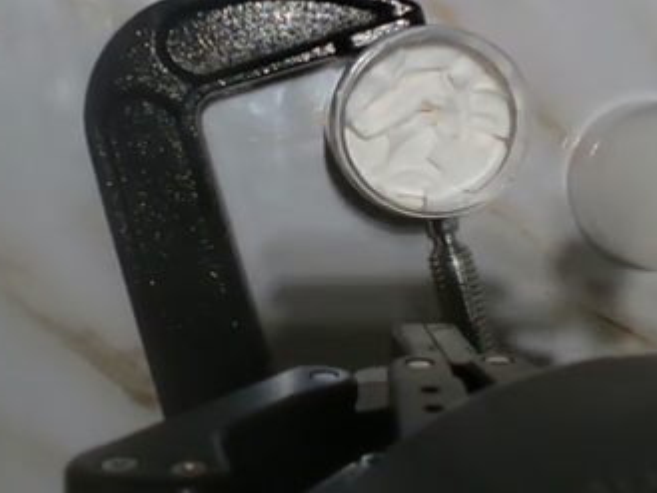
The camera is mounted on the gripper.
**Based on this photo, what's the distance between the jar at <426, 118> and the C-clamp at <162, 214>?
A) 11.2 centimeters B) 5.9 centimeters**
A

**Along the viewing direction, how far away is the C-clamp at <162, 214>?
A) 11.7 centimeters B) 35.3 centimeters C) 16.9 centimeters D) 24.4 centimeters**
B

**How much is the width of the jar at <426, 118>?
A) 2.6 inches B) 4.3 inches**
A

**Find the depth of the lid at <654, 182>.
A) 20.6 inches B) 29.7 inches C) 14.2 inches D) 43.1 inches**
C

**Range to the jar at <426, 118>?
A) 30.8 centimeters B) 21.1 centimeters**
A

